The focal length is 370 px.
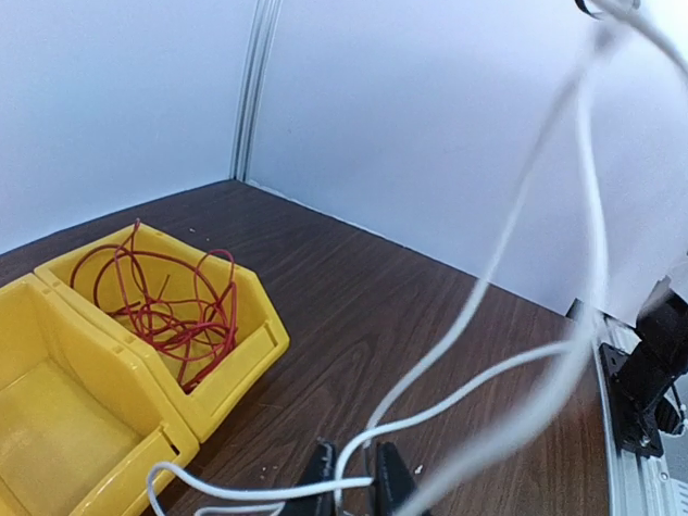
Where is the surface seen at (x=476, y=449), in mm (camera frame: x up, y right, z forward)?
(-157, 109, 259)

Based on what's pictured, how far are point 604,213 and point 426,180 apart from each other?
0.993 feet

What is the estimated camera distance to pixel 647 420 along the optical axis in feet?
0.928

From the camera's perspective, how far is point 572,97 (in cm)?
44.1

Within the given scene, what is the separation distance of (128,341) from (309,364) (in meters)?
0.166

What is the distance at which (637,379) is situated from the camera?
31.0 cm

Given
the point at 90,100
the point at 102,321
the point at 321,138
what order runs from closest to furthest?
the point at 102,321, the point at 90,100, the point at 321,138

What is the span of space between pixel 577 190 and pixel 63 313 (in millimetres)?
636

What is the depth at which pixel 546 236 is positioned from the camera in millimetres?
531

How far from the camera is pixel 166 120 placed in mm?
542

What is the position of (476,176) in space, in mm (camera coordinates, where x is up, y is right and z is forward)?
(132, 212, 552)

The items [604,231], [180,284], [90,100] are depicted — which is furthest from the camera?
[604,231]

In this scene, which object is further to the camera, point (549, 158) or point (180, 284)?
point (549, 158)

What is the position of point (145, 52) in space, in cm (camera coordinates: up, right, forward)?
(31.5, -30.5, 44.5)

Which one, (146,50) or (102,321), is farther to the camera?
(146,50)

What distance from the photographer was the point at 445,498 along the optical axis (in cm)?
21.5

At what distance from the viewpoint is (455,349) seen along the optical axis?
1.225ft

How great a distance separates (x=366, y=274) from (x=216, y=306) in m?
0.235

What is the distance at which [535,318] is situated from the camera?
0.467m

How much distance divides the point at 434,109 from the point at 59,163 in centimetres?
57.3

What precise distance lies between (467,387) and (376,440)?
119 millimetres

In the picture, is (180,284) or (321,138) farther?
(321,138)

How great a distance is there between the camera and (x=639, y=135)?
40.9 centimetres
